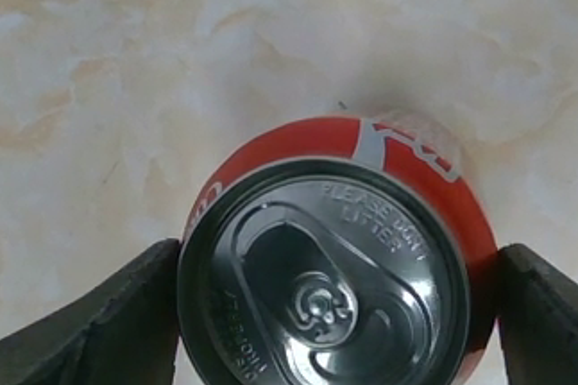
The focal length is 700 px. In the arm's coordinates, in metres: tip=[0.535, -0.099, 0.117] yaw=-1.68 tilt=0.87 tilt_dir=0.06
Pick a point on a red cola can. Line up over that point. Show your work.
Red cola can: pixel (339, 262)
Where the gripper would land: (342, 262)
Offset right in the picture ≈ 0.005 m
Offset up in the picture ≈ 0.004 m
Picture right, in the arm's axes = (cos(yaw), sin(yaw)) = (cos(-1.68), sin(-1.68)) = (-0.109, -0.994)
Picture up, in the arm's axes = (-sin(yaw), cos(yaw)) = (0.994, -0.109)
Move = offset right × picture right + offset up × picture up = 0.005 × (-0.109, -0.994) + 0.004 × (0.994, -0.109) = (0.003, -0.005) m
New position = tip + move = (0.535, -0.099) + (0.003, -0.005) = (0.538, -0.104) m
Distance to move = √(0.003² + (-0.005)²) = 0.006 m
Already lined up (within 0.02 m)? 0.006 < 0.02, so yes
